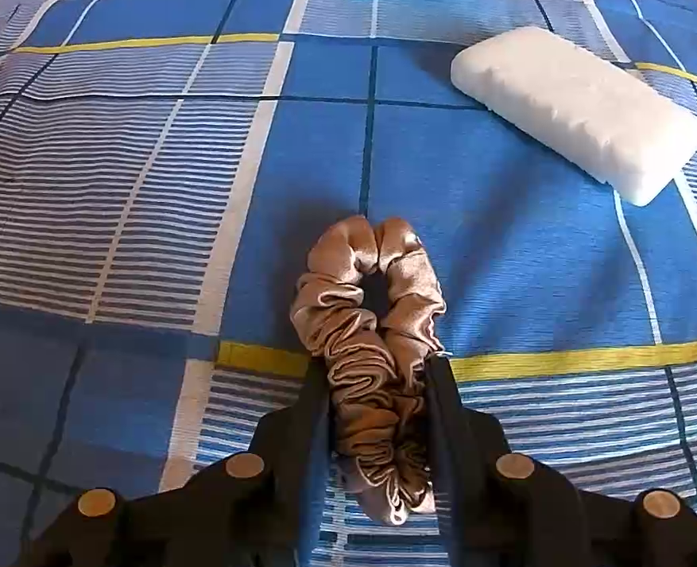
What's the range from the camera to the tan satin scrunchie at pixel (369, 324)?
4.6 inches
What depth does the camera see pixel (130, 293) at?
5.4 inches
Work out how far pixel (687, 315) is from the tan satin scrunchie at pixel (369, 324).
4.2 inches
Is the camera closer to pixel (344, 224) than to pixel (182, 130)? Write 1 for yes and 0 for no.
1
